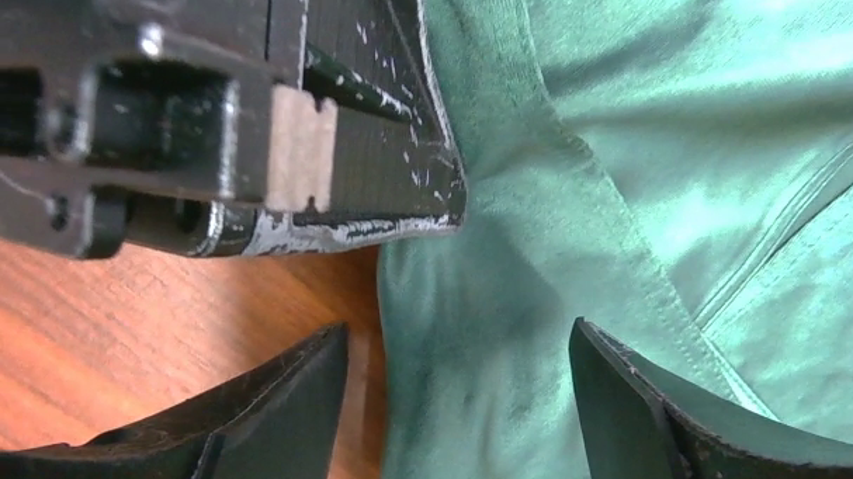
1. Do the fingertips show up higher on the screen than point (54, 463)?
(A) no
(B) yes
B
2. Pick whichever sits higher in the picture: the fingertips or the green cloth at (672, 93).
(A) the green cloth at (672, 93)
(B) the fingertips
A
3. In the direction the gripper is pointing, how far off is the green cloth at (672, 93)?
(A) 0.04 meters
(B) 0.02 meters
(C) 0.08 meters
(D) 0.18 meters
A
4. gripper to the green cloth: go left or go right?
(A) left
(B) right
B
